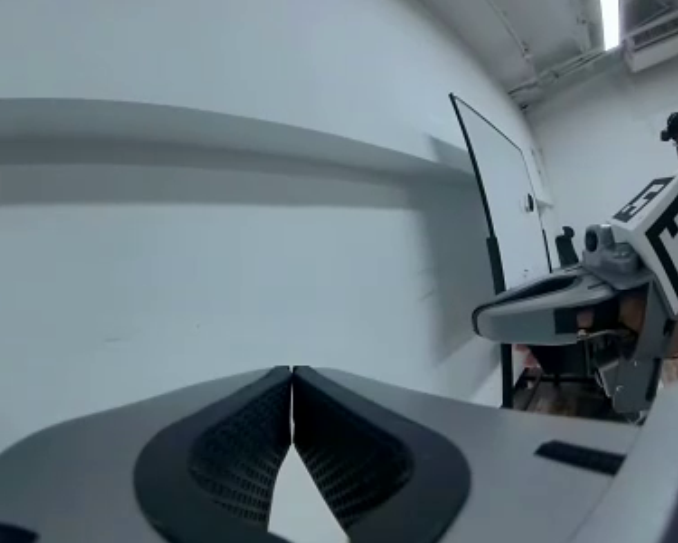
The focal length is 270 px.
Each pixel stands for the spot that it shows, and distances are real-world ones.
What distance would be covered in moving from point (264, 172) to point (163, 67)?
39.4 centimetres

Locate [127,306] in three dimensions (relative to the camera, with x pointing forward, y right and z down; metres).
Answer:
(0.478, -0.443, 0.092)

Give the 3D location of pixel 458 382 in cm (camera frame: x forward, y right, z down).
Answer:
(129.2, 58.1, 54.2)

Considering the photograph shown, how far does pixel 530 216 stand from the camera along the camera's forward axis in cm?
144.2

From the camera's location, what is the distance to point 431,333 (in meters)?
1.172

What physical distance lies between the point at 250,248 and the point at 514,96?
15.552ft

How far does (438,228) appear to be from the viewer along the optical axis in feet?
4.349

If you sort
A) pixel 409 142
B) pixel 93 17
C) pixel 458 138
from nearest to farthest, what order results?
pixel 93 17 → pixel 409 142 → pixel 458 138

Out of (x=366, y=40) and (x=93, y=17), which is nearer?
(x=93, y=17)

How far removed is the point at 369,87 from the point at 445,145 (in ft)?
1.634

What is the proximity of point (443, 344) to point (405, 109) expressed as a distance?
3.351ft

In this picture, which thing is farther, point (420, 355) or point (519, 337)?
point (420, 355)

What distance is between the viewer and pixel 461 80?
165.2 cm

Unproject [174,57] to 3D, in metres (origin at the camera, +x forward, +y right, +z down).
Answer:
(0.413, -0.350, -0.469)

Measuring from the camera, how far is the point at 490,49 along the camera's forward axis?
250.7 centimetres

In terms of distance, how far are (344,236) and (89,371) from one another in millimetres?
793

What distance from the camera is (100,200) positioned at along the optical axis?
17.55 inches

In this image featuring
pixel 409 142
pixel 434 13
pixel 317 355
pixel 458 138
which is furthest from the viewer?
pixel 434 13

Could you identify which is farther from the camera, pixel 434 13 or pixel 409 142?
pixel 434 13

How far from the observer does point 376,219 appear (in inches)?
40.50

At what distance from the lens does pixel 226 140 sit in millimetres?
605

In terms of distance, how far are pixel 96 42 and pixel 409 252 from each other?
1207 mm

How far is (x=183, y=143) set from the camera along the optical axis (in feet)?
1.860
